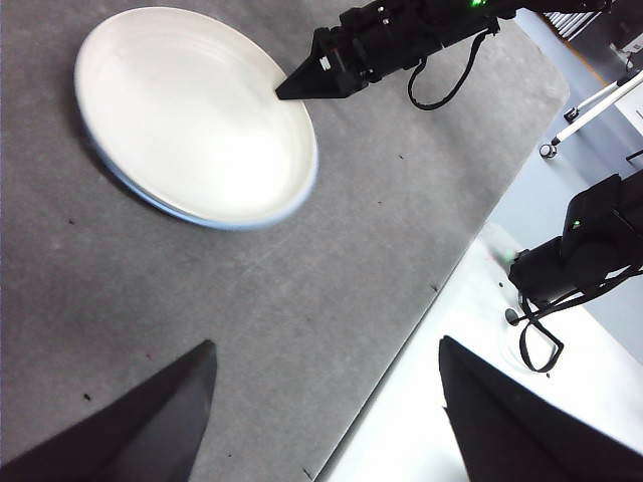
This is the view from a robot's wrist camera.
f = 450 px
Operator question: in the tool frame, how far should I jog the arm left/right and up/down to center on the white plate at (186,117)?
It's 12.7 cm left and 3.2 cm up in the gripper's frame.
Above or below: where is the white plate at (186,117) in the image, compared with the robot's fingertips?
The white plate at (186,117) appears above the robot's fingertips in the image.
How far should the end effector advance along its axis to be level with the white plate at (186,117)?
The white plate at (186,117): 31.3 cm.
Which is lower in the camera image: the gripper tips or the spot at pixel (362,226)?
In the camera image, the gripper tips appear lower than the spot at pixel (362,226).
